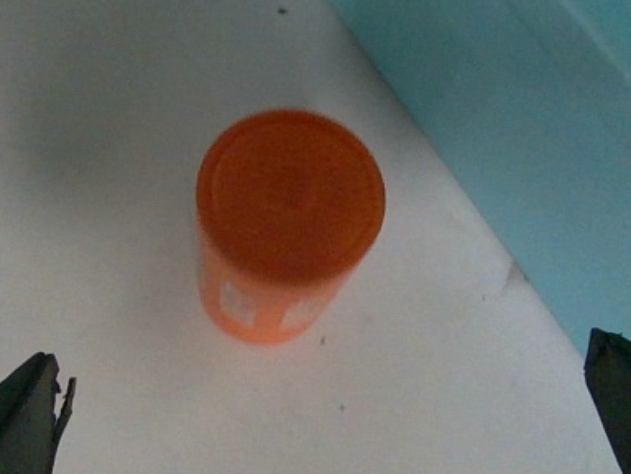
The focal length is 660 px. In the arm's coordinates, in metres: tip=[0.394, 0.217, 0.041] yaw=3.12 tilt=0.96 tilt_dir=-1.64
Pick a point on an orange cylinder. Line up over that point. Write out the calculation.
Orange cylinder: at (288, 186)
Going straight down, the gripper lands at: (235, 441)
Error right in the image ≈ 0.006 m
Error up in the image ≈ 0.051 m
Image right, in the arm's axes = (cos(yaw), sin(yaw)) = (cos(3.12), sin(3.12)) = (-1.000, 0.022)
Image up, in the arm's axes = (-sin(yaw), cos(yaw)) = (-0.022, -1.000)
Move = error right * image right + error up * image up = 0.006 * (-1.000, 0.022) + 0.051 * (-0.022, -1.000) = (-0.007, -0.051) m
Goal = tip + move = (0.394, 0.217) + (-0.007, -0.051) = (0.387, 0.166) m
Distance to move = sqrt((-0.007)^2 + (-0.051)^2) = 0.051 m
Lined up already (within 0.02 m)? 0.051 >= 0.02, so no
